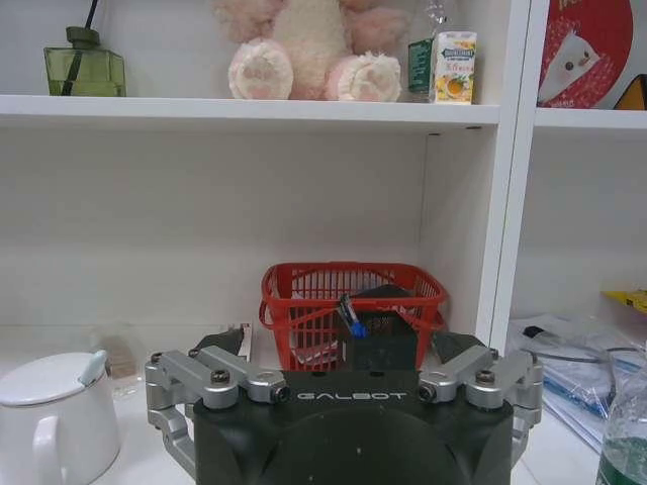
Of the pair the point at (107, 445) and the point at (251, 160), the one farther out is the point at (251, 160).
The distance separating the point at (116, 351) and the point at (646, 149) is roughly 0.903 m.
As far as I can tell, the point at (116, 351) is 0.566 m from the camera.
Measured from the camera, the point at (646, 149) is 0.659 m away.
distance from the point at (437, 138) to the point at (168, 181) is roughly 0.425 m
The camera sees the point at (168, 181) at a depth of 0.633 m.
